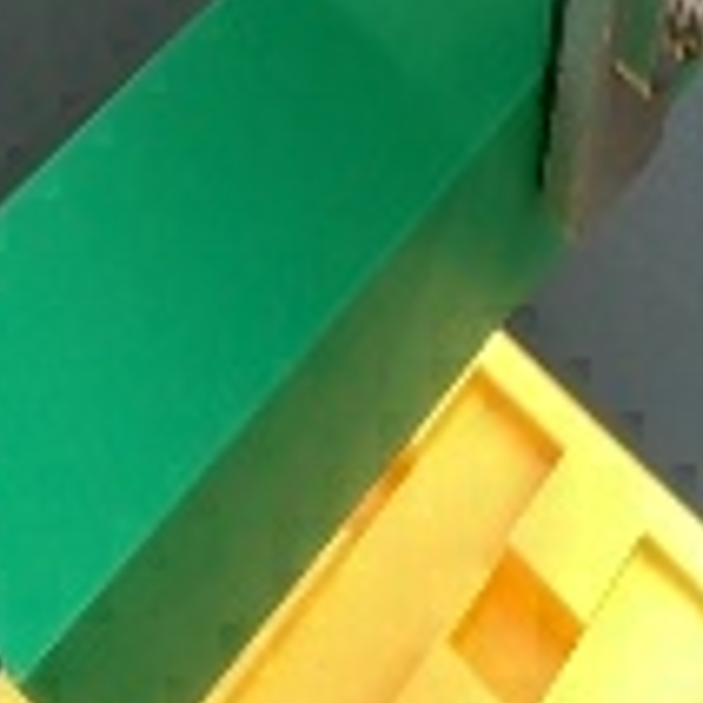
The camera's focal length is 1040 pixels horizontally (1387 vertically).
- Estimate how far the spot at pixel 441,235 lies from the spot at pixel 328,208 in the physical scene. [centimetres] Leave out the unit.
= 1.4
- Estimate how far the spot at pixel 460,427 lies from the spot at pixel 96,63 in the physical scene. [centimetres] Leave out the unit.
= 19.0
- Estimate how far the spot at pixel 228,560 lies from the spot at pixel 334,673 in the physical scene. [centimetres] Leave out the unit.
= 23.3
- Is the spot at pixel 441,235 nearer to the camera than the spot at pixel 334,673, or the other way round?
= spot at pixel 441,235
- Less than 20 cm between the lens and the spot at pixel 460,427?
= no
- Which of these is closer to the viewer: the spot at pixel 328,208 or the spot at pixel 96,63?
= spot at pixel 328,208
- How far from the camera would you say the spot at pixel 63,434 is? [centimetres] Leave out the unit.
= 10.7
